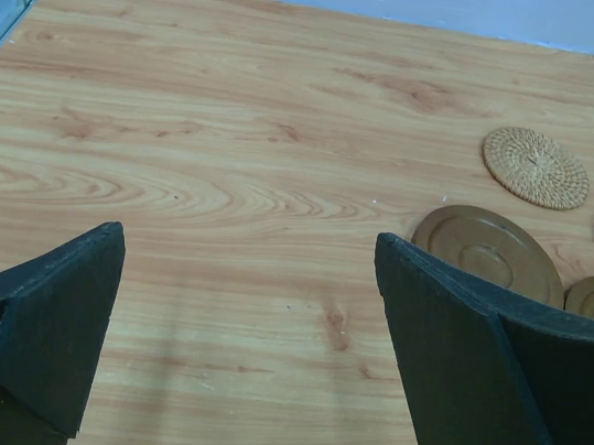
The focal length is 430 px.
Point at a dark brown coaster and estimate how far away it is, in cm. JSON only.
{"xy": [472, 238], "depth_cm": 33.1}
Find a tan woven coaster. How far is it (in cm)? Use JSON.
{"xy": [526, 161], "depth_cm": 40.4}
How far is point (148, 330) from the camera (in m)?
0.26
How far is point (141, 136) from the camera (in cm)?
36.6
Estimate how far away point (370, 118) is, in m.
0.42
